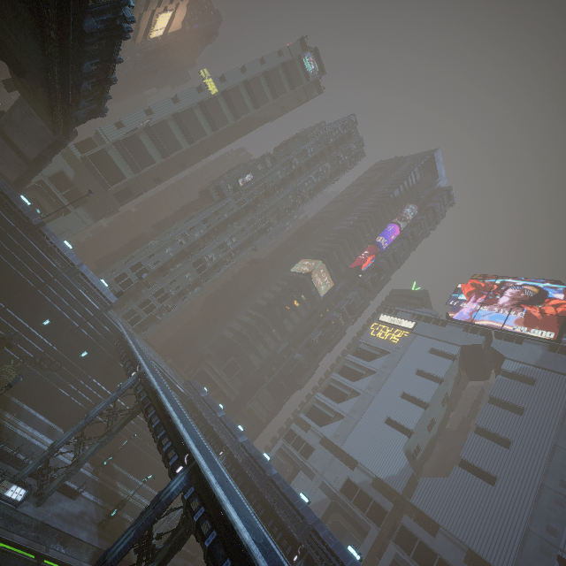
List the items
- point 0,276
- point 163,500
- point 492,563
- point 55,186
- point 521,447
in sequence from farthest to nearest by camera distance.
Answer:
point 55,186 → point 521,447 → point 492,563 → point 0,276 → point 163,500

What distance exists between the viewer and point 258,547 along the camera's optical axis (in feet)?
37.5

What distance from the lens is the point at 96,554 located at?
78.7 feet

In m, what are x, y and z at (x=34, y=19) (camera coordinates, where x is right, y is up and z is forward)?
(-11.74, 12.41, 13.34)

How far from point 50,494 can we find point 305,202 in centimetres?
6625

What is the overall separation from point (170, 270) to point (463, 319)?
62738mm

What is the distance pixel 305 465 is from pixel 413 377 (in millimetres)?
27199

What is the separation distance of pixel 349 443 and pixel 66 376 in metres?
46.5

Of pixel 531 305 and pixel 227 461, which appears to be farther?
pixel 531 305

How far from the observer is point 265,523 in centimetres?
2550

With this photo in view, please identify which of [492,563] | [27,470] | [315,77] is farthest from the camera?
[315,77]

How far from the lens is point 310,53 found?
68188mm

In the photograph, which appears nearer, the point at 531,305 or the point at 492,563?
the point at 492,563

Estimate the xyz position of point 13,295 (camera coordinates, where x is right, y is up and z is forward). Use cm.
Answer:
(-2844, -135, 2989)

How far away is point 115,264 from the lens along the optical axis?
2222 inches

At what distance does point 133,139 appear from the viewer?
4897 centimetres

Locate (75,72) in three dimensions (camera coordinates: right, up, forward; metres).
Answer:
(-13.33, 13.50, 18.19)

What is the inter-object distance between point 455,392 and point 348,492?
3068 centimetres

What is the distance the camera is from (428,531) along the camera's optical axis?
4081 centimetres

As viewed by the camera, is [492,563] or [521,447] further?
[521,447]

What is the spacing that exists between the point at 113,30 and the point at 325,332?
66102 mm

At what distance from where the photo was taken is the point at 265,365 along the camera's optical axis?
68.2 meters

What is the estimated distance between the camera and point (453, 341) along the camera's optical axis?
195 ft
